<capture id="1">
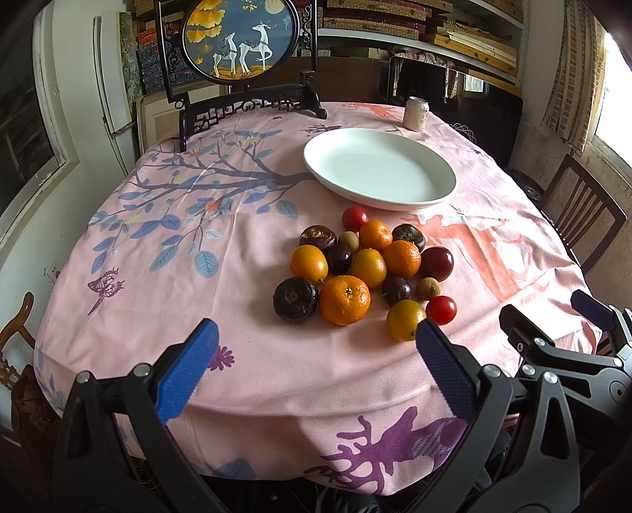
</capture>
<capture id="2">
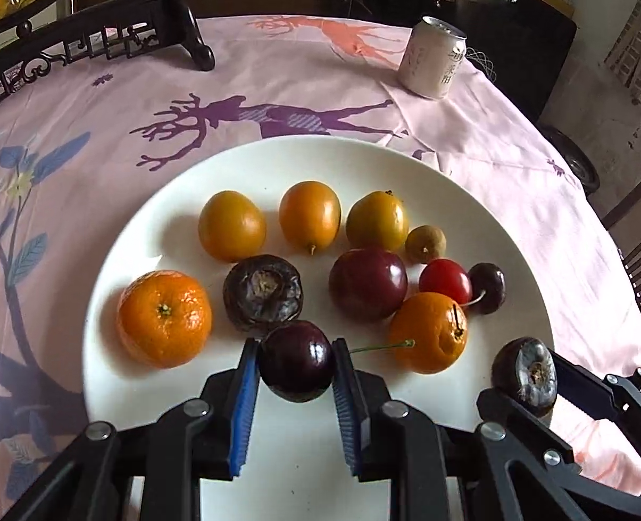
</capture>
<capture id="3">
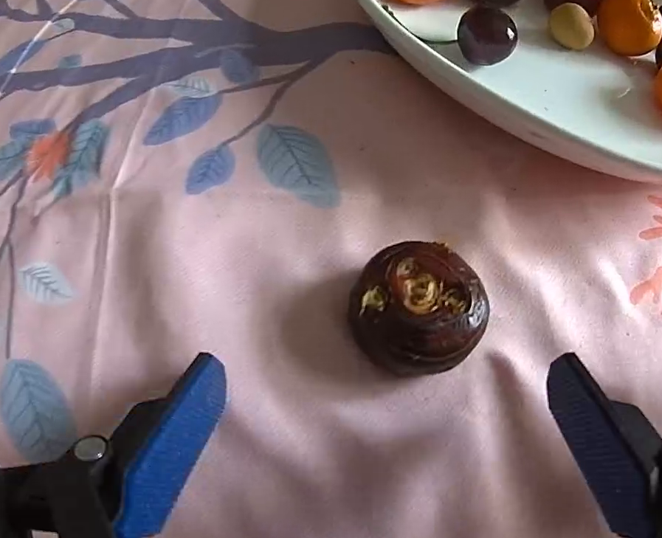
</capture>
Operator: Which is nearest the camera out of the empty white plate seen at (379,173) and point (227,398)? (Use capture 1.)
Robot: Point (227,398)
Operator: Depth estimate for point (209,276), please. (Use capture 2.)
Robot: Approximately 16.7 centimeters
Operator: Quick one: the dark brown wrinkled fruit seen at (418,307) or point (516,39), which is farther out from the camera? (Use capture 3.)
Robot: Point (516,39)
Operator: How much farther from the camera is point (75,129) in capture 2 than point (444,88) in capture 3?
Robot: 6.3 centimeters
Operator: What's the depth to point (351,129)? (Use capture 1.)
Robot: Approximately 43.9 centimeters
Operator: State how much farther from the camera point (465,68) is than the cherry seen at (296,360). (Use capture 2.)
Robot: Approximately 29.9 centimeters
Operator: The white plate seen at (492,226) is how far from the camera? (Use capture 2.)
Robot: Approximately 19.8 centimeters
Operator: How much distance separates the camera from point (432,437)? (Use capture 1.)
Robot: Approximately 12.9 centimeters
